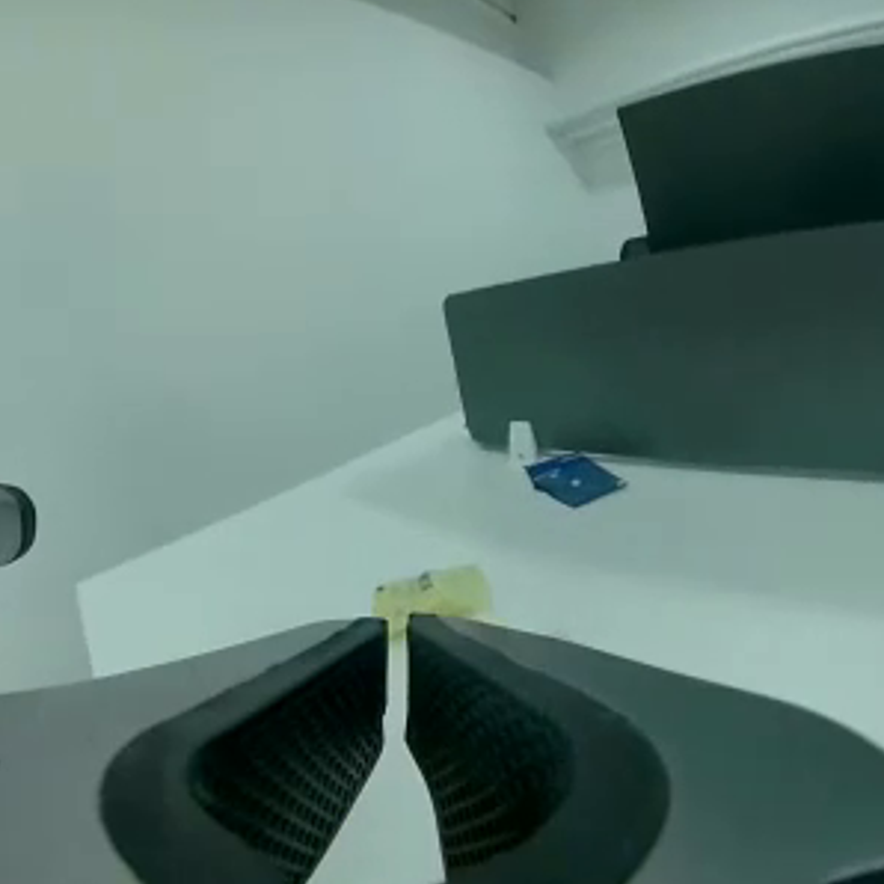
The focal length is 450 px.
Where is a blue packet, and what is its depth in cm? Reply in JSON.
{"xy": [574, 479], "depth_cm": 50.7}
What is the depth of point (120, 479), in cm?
107.8
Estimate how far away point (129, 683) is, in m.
0.06
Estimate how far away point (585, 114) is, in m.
2.63
